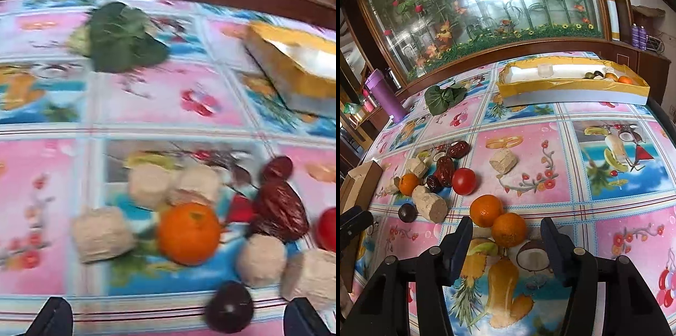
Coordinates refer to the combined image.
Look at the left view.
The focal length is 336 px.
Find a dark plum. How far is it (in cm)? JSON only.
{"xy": [229, 307], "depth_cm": 15.5}
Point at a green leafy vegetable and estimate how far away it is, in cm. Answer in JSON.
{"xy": [125, 34], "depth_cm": 31.5}
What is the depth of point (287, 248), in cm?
20.9
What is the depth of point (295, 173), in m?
0.259
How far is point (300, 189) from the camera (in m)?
0.248
